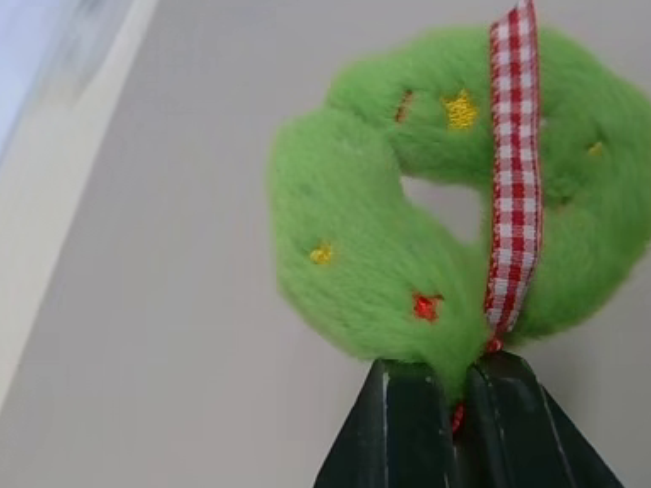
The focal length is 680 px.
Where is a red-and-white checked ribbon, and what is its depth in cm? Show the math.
Location: (514, 155)
Edge pixels: (511, 330), (520, 3)
Apparent size = √((520 − 511)² + (330 − 3)²) = 327 px
Actual size ≈ 5.1 cm
Distance from the camera = focal length × actual size ÷ apparent size = 680 × 5.1 ÷ 327 = 10.6 cm
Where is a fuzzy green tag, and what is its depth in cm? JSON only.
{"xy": [353, 238], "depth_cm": 9.7}
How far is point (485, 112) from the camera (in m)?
0.11
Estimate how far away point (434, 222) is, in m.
0.10
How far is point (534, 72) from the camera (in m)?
0.10
